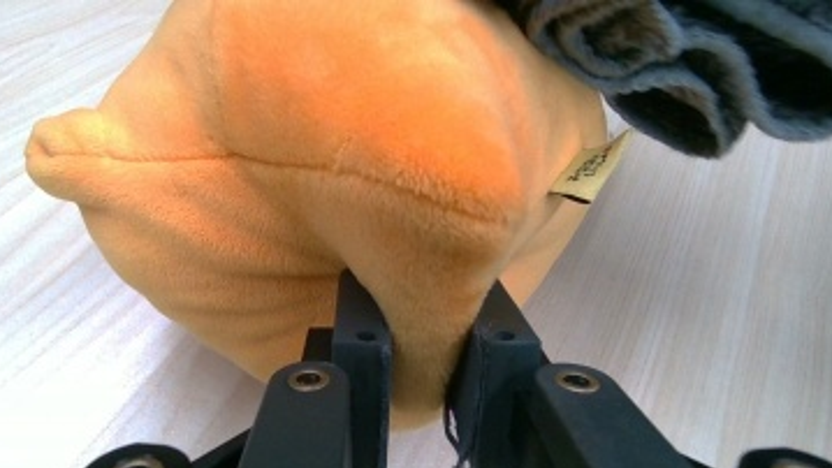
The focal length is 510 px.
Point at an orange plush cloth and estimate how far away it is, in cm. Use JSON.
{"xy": [320, 137], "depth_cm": 7.8}
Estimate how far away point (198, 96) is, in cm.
8.7
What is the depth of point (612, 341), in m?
0.190
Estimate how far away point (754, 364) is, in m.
0.194
